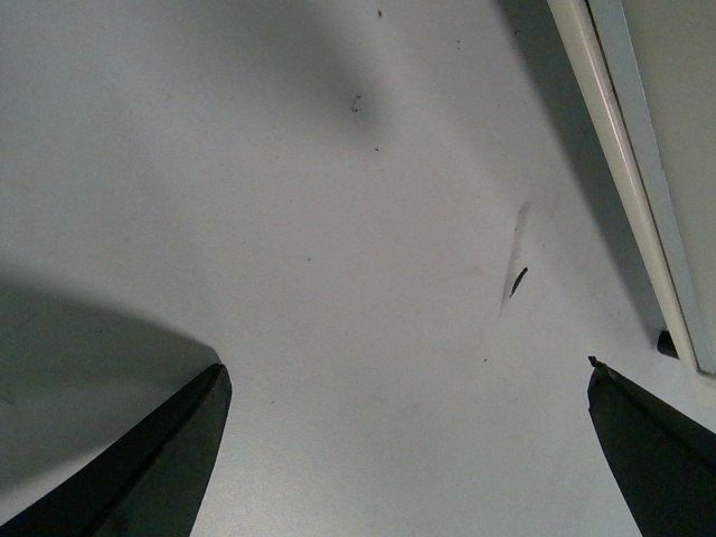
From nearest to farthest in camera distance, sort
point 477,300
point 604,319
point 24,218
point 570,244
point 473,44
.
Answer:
point 24,218
point 473,44
point 477,300
point 570,244
point 604,319

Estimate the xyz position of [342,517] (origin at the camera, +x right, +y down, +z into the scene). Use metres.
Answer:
(-0.005, 0.075, 0.138)

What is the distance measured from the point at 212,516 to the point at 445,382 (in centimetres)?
8.6

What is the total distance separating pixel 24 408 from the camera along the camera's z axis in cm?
8.0

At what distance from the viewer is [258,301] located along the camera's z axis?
0.341ft

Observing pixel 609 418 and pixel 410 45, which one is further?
pixel 410 45

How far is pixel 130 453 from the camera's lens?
7.0 cm

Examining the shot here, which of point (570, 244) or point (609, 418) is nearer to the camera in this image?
point (609, 418)

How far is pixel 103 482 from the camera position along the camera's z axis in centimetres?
6.5

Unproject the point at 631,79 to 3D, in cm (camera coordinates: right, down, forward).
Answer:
(7.2, -5.1, 11.6)

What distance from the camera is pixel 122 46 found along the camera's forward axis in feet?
0.253

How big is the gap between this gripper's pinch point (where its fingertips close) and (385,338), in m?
0.032

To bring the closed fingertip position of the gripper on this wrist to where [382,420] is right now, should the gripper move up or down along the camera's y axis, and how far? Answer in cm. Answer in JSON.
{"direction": "down", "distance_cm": 2.4}

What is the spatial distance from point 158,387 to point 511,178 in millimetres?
129

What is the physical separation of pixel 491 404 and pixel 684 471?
0.110 m

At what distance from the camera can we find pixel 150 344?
9.1cm

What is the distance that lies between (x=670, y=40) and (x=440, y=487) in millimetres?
157

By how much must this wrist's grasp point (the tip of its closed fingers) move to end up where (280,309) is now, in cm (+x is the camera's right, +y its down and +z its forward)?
(-2.8, -1.3, 0.6)

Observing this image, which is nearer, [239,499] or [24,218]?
[24,218]

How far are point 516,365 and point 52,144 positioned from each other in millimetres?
174

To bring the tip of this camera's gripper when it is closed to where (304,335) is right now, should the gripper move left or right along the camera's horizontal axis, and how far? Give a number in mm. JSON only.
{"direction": "left", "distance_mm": 22}

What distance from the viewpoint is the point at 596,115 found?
12.9 cm

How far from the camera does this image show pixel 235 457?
10.8cm

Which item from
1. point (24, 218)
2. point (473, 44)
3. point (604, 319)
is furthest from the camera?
point (604, 319)

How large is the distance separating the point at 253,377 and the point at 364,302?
3.6 cm

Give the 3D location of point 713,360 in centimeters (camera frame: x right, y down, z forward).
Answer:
(19.0, 4.6, 23.7)

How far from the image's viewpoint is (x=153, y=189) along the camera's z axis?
85 millimetres
